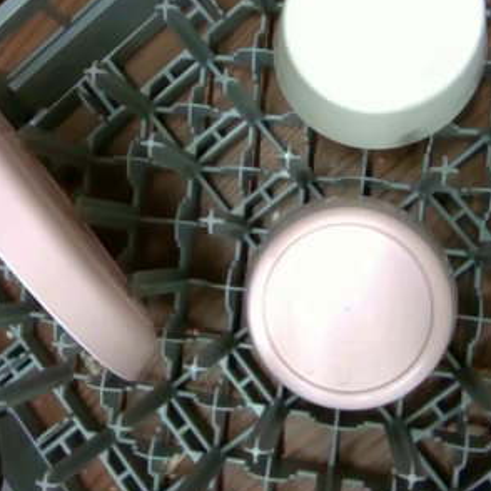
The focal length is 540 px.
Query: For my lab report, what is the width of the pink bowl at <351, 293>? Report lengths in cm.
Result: approximately 10.0cm
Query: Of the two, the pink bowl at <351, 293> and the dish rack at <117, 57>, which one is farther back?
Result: the dish rack
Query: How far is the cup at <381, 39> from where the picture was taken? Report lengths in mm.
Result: approximately 265mm
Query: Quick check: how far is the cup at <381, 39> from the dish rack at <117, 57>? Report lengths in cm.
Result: approximately 19.7cm
